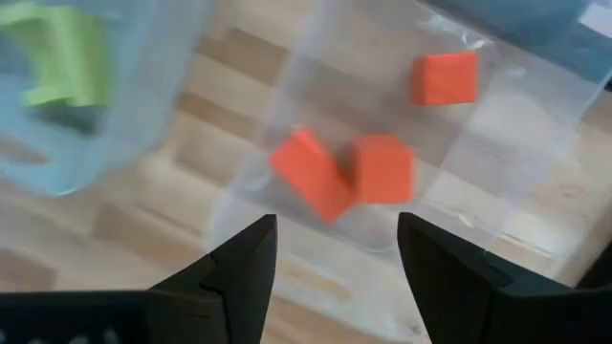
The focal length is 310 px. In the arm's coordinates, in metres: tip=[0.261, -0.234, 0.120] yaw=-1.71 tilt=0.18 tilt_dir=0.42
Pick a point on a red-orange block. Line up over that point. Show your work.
Red-orange block: pixel (385, 162)
Going straight down, the gripper lands at: (342, 170)
Gap right in the image ~ 0.023 m
Gap up in the image ~ 0.012 m
Image right, in the arm's axes = (cos(yaw), sin(yaw)) = (cos(-1.71), sin(-1.71)) = (-0.139, -0.990)
Image up, in the arm's axes = (-sin(yaw), cos(yaw)) = (0.990, -0.139)
Move = gap right * image right + gap up * image up = 0.023 * (-0.139, -0.990) + 0.012 * (0.990, -0.139) = (0.009, -0.024) m
Goal = tip + move = (0.261, -0.234) + (0.009, -0.024) = (0.270, -0.258) m
Length of the move = sqrt(0.009**2 + (-0.024)**2) = 0.026 m
Lined up before the move (within 0.02 m)? 0.026 >= 0.02, so no
